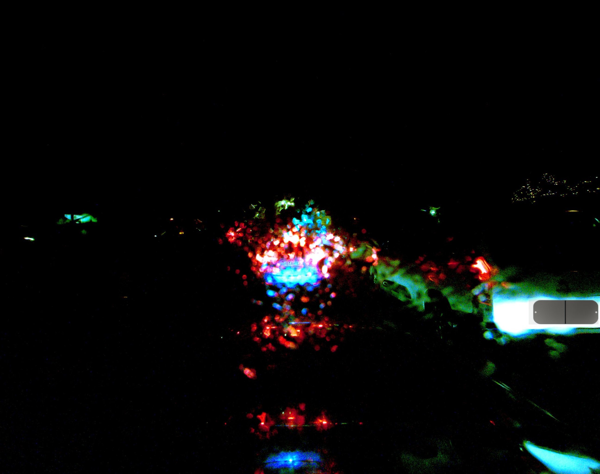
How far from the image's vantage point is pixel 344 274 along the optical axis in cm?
894

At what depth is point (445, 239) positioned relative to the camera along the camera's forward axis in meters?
3.07

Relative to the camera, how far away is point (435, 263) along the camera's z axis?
3.23m

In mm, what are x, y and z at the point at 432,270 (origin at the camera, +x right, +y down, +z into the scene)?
(1890, 500, 3298)

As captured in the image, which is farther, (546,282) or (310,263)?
(310,263)

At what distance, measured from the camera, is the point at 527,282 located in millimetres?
2455

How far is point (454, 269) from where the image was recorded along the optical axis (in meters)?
2.81

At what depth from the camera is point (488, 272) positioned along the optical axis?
2.51m

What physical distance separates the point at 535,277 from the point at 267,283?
467 centimetres

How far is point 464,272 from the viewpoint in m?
2.67

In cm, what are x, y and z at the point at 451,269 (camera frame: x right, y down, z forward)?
(187, 42, 285)

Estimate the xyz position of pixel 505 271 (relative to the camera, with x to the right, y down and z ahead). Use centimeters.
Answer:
(225, 39, 251)

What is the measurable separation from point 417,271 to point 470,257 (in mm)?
1126

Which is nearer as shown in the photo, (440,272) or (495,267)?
(495,267)

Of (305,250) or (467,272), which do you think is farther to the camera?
(305,250)

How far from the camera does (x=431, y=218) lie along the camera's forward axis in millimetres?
3565

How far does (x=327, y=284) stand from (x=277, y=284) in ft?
4.08

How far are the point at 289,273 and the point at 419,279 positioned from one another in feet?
9.64

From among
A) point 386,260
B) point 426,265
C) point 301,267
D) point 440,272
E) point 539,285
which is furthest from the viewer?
point 301,267

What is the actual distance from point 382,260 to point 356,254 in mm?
5206

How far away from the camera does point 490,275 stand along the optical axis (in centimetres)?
254

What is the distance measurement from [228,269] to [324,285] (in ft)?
22.9

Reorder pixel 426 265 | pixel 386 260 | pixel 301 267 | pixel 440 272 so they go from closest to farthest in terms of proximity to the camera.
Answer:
pixel 440 272
pixel 426 265
pixel 386 260
pixel 301 267
